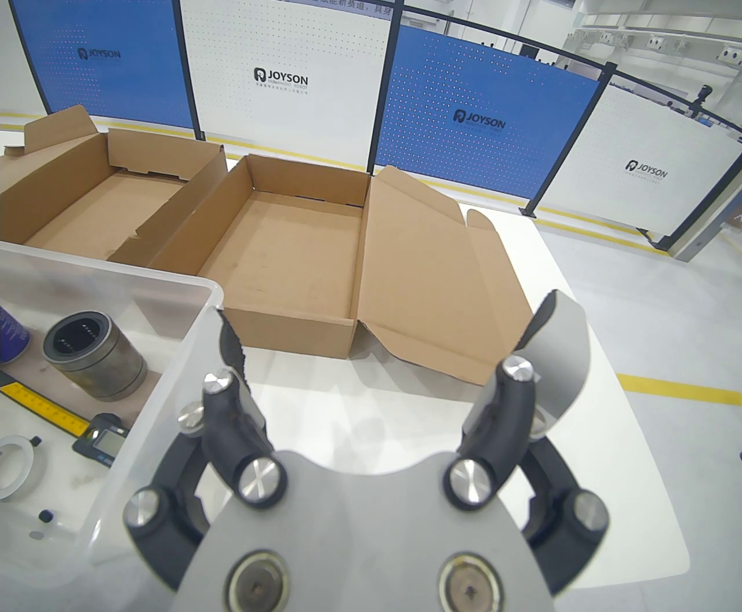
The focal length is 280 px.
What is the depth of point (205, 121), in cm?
223.7
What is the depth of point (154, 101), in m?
2.127
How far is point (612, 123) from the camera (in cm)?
187.1
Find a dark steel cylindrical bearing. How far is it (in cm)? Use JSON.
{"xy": [86, 345], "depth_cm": 21.6}
